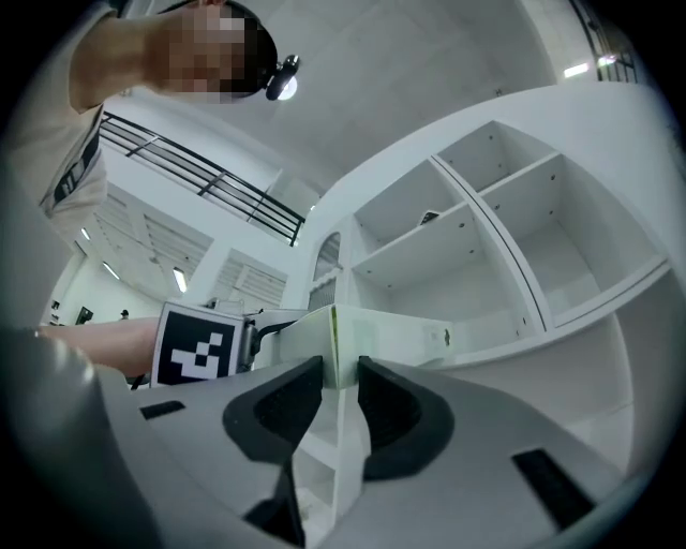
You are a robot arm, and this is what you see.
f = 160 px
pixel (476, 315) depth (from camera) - 14.6 inches.
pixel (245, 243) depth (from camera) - 68.5 inches.
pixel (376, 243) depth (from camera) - 29.6 inches.
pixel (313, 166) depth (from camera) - 138.5 inches.
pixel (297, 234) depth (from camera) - 101.5 inches.
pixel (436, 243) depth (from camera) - 16.2 inches.
